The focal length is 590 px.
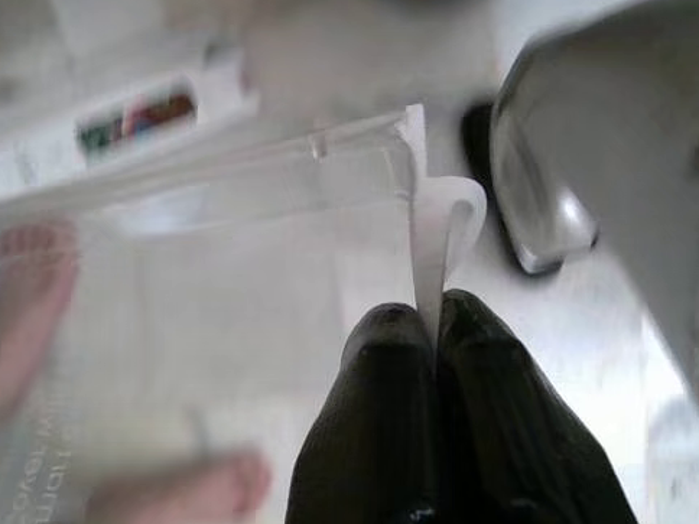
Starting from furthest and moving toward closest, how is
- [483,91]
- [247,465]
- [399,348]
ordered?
[247,465]
[483,91]
[399,348]

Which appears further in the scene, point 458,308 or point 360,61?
point 360,61

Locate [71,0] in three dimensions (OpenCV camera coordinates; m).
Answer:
(-0.275, -0.259, 0.596)

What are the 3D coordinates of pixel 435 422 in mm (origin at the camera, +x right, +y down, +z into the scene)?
(10, 18, 64)

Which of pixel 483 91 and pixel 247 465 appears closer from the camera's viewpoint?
pixel 483 91

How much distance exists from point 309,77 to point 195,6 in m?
0.131

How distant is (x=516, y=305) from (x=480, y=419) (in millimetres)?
566

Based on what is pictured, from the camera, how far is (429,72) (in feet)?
1.877

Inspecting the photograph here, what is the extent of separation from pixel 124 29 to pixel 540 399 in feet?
2.082

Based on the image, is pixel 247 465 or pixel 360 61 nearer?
pixel 360 61

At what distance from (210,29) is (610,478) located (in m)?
0.606

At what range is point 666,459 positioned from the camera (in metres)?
0.632

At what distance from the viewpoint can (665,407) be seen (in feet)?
2.029

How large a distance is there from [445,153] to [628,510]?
1.780 feet

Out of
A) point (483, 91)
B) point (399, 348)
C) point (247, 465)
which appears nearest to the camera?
point (399, 348)

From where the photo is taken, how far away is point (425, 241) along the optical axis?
0.309ft

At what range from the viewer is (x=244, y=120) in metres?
0.596

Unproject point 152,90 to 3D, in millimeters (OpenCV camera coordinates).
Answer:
(-192, -168, 583)

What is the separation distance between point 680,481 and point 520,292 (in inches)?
11.65

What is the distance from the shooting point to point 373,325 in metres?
0.081

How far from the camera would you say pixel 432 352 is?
0.256 ft

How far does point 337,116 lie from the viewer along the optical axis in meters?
0.588

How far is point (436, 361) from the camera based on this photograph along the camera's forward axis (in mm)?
78
